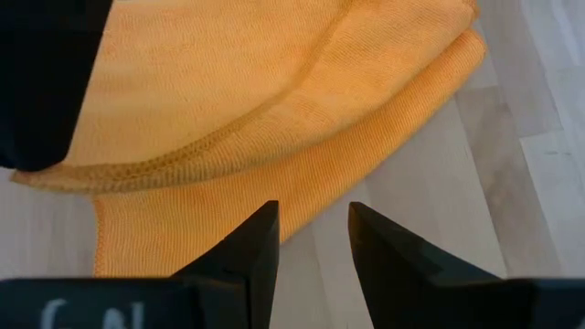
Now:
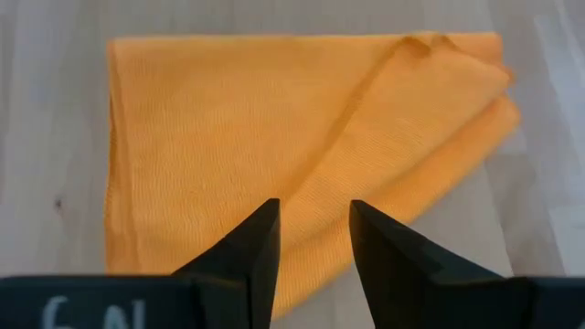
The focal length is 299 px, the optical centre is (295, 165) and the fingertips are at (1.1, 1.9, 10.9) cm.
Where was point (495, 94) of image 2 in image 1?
[461, 28]
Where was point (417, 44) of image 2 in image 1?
out of view
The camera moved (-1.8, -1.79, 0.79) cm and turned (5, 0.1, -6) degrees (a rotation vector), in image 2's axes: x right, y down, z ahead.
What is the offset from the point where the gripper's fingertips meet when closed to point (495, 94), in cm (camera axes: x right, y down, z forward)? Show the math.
Same point in image 1: (461, 28)
Lens distortion: small
Without the rotation = (461, 28) rotated by (-5, -0.1, 6) degrees = (467, 76)
Parallax in x = 467 - 495 = -28 px
Pixels from centre = 467 - 295 = 172 px
Depth = (focal length * move right - pixels from centre * move ahead) / parallax = (299 * (-1.8) - 172 * 0.79) / (-28) = (-538.2 - 135.88) / (-28) = -674.08 / (-28) = 24.1 cm
Right of the camera ~ 16.4 cm
Down from the camera ~ -5.8 cm
From the fingertips = (right, down, depth) - fingertips = (16.4, -5.8, 24.1) - (1.1, 1.9, 10.9) = (15.3, -7.7, 13.2) cm
Would the fingertips close on that exact spot? no
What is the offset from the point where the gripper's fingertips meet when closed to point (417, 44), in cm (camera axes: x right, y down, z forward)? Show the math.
Same point in image 1: out of view, so can't triangulate
Estimated depth ~ 23.5 cm
Right of the camera = (x - centre x) * depth / focal length = (417 - 295) * 23.5 / 299 = 9.6 cm
Down from the camera = (y - centre y) * depth / focal length = (44 - 165) * 23.5 / 299 = -9.5 cm
From the fingertips = (right, down, depth) - fingertips = (9.6, -9.5, 23.5) - (1.1, 1.9, 10.9) = (8.5, -11.4, 12.6) cm
Would the fingertips close on that exact spot? no
